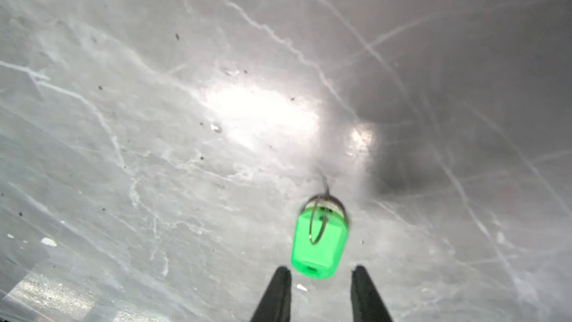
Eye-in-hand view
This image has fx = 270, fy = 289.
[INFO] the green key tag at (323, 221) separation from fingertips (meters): 0.019
